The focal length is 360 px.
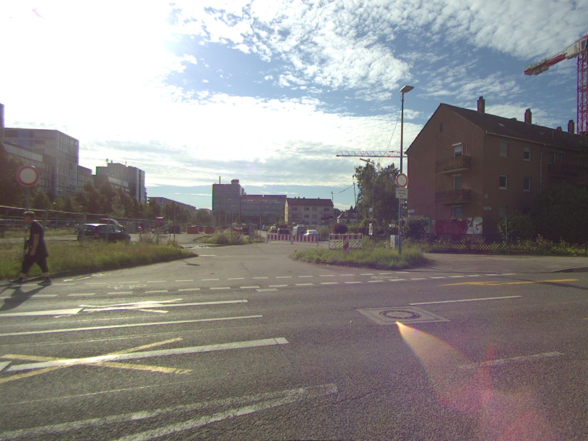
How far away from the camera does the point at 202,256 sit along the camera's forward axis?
1908 cm

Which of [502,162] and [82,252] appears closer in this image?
[82,252]

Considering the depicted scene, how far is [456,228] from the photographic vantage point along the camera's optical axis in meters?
32.6

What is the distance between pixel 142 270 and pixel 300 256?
24.8 feet

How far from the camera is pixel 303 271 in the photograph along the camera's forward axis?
12.4m

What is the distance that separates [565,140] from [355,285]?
42468 millimetres

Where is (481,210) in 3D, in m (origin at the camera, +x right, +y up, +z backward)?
(16.08, 0.86, -30.40)

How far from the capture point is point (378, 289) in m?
8.53

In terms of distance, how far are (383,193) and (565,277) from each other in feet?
152

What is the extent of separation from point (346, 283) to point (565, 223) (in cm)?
2677

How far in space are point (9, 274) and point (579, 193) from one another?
35383 mm

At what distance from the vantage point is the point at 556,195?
2864 cm

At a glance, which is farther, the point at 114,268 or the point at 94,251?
the point at 94,251

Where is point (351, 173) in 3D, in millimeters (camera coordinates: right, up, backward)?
(10064, 7761, -62214)

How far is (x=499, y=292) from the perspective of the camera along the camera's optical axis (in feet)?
26.3

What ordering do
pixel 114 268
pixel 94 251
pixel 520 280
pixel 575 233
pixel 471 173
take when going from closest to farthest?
pixel 520 280 → pixel 114 268 → pixel 94 251 → pixel 575 233 → pixel 471 173

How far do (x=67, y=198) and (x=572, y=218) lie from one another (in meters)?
84.5

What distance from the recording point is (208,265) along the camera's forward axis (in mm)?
14084

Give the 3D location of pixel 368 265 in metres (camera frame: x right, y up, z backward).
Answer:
(2.94, -1.70, -14.03)

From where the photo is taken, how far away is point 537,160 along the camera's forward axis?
3372cm

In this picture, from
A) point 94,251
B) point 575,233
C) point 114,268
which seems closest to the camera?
point 114,268

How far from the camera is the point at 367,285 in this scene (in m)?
9.34
